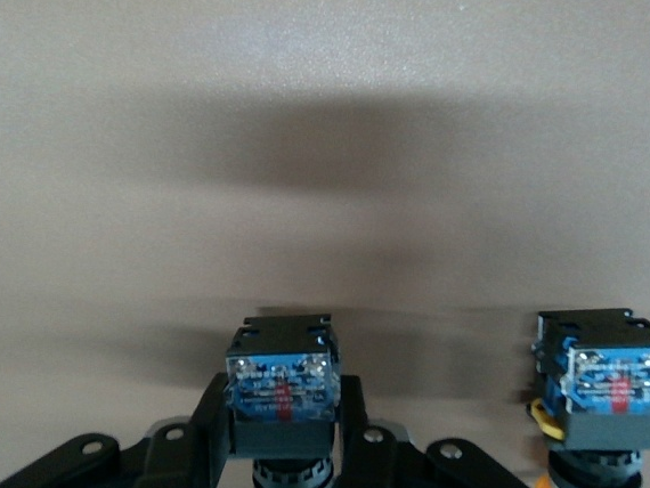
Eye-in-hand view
<question>how far apart the orange-yellow cap at pixel (546, 420) and the surface at (639, 234)
Tell me briefly.</question>
<answer>Looks like 73 millimeters.</answer>
<question>What is the distance between the camera and the orange-yellow cap at pixel (546, 420)? Answer in a sentence.</question>
<answer>The camera is 158 millimeters from the orange-yellow cap at pixel (546, 420).</answer>
<question>How far is the surface at (25, 325) from me, looking through this camera? Answer in a sentence.</question>
<answer>It's 184 millimeters away.</answer>
<question>Distance between the surface at (482, 421) and the surface at (493, 422) please
Tell me briefly.</question>
<answer>approx 4 millimeters</answer>
